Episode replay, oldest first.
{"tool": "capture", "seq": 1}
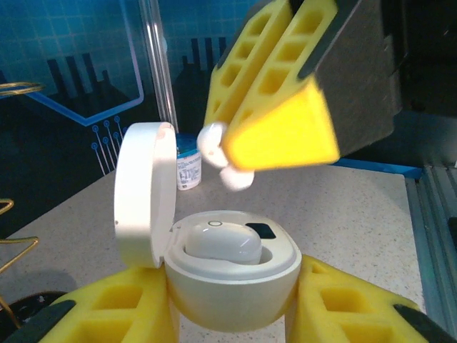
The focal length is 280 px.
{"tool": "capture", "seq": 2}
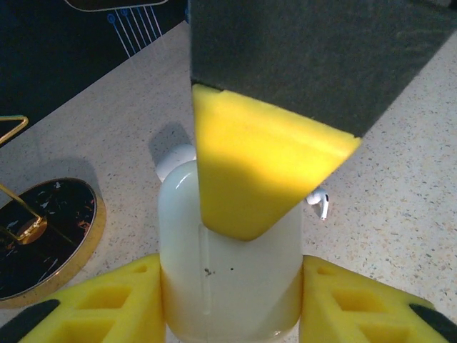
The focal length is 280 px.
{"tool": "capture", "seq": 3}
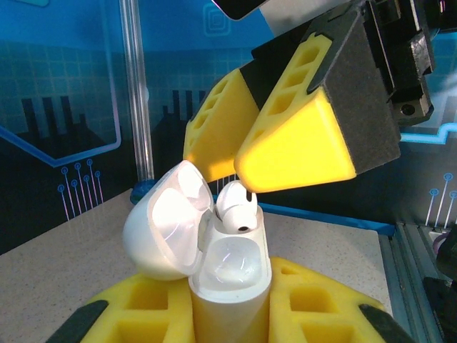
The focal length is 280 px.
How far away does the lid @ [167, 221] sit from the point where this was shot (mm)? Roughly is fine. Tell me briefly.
Somewhere near 74 mm.
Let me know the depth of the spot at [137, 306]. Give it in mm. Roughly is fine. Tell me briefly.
74 mm, roughly.
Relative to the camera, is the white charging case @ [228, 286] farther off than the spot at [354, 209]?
No
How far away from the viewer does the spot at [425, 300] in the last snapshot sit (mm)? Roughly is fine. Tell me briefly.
It's 431 mm away.
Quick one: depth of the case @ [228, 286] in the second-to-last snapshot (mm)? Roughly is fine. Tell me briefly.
Somewhere near 76 mm.
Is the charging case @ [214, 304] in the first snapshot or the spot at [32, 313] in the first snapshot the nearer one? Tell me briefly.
Should be the charging case @ [214, 304] in the first snapshot.
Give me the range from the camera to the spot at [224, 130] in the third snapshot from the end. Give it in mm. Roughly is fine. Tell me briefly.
Somewhere near 102 mm.
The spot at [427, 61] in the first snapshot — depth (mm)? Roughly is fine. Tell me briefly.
Roughly 103 mm.
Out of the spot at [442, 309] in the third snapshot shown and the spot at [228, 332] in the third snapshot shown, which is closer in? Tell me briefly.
The spot at [228, 332] in the third snapshot shown is the nearer one.
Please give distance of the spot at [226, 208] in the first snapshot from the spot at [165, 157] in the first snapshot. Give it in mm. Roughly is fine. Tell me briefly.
It's about 483 mm.
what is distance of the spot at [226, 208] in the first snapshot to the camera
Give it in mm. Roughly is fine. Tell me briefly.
Roughly 571 mm.
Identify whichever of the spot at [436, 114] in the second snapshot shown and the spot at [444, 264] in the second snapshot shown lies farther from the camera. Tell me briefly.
The spot at [436, 114] in the second snapshot shown sits farther back.
